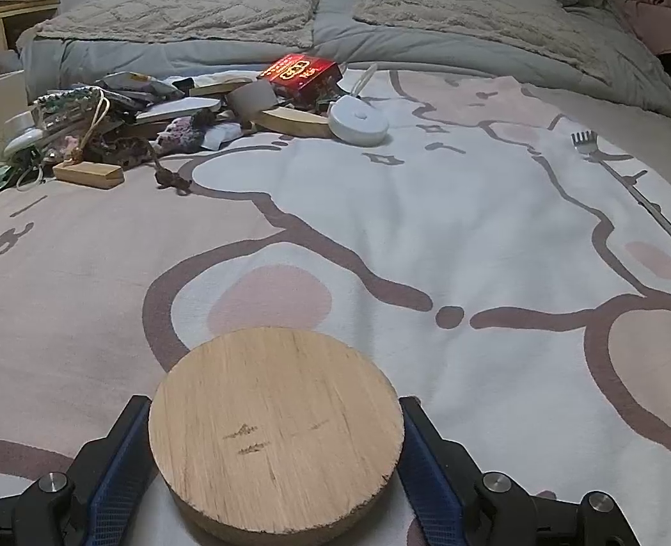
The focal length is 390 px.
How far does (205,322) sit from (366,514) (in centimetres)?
8.9

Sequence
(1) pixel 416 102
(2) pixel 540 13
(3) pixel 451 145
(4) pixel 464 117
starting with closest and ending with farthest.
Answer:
(3) pixel 451 145
(4) pixel 464 117
(1) pixel 416 102
(2) pixel 540 13

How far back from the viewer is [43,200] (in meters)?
0.238

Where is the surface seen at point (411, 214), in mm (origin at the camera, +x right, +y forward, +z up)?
(42, 211, 32)

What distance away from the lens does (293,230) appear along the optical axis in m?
0.194

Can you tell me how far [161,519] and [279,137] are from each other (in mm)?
309

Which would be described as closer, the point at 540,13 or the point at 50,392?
the point at 50,392

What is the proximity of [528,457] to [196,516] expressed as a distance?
9.2cm

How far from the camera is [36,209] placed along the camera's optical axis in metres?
0.224

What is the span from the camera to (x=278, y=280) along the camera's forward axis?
0.162 m

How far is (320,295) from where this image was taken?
0.510ft

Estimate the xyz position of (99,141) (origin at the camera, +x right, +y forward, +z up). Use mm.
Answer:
(-193, 276, 116)

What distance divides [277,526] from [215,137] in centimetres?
30.6

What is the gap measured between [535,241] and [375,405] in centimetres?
14.7

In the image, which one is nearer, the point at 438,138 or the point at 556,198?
the point at 556,198

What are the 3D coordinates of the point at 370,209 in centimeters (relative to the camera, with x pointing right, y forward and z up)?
(1.9, 21.4, 3.5)

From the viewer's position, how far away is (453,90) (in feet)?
1.680

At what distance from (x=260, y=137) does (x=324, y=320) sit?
0.782ft

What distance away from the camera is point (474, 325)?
0.473ft

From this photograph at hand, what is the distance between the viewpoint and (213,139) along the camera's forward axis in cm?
30.7

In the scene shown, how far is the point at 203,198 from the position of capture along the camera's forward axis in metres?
0.222

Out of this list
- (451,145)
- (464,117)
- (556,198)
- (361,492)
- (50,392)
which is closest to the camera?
(361,492)

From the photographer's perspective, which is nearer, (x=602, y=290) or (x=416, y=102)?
(x=602, y=290)
